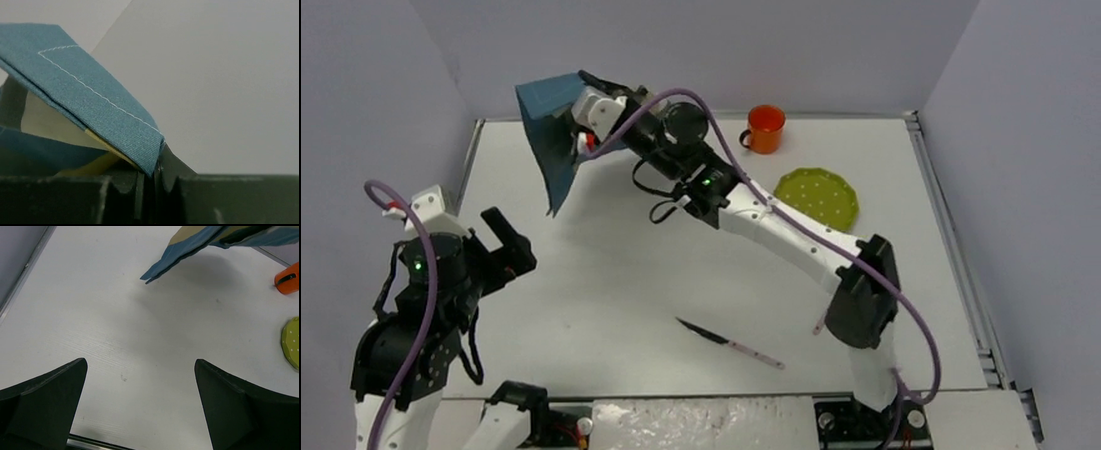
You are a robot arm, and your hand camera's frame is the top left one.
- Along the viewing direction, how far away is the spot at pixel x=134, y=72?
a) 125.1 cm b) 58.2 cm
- b
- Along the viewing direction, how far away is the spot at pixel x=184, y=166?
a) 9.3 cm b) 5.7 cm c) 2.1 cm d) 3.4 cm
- a
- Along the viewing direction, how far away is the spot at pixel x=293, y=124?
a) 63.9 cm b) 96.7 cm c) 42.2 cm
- c
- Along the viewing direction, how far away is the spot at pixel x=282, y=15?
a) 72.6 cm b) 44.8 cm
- b
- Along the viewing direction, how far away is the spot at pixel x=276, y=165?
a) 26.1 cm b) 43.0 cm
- b
